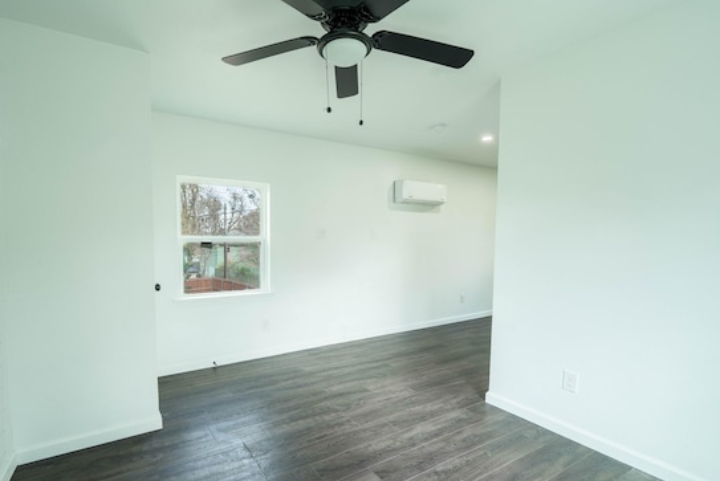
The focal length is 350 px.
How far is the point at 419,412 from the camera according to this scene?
2.60 metres

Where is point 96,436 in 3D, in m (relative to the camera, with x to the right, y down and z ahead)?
(-1.66, 1.23, 2.05)

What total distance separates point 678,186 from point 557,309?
3.07 ft

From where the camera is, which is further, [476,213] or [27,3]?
[476,213]

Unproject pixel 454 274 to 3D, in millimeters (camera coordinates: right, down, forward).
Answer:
(1437, 544, 5449)

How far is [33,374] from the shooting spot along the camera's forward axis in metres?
1.89

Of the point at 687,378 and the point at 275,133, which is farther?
the point at 275,133

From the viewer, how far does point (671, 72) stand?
1950 millimetres

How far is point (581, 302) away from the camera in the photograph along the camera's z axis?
2.26m

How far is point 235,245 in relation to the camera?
12.0 ft

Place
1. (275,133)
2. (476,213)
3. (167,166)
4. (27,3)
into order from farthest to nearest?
(476,213)
(275,133)
(167,166)
(27,3)

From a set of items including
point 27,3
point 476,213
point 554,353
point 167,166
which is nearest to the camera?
point 27,3

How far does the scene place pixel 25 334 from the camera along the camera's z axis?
1878mm

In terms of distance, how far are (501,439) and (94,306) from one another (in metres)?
2.74

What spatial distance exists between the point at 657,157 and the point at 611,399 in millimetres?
1408

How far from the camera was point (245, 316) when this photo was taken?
3615mm

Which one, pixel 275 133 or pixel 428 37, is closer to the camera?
pixel 428 37

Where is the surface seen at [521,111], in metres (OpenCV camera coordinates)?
(1.14, -0.91, 2.59)

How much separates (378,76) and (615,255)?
6.32 feet

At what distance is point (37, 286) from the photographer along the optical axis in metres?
1.91

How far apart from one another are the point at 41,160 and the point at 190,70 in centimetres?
110

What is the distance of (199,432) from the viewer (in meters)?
2.22

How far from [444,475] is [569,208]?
5.90 feet
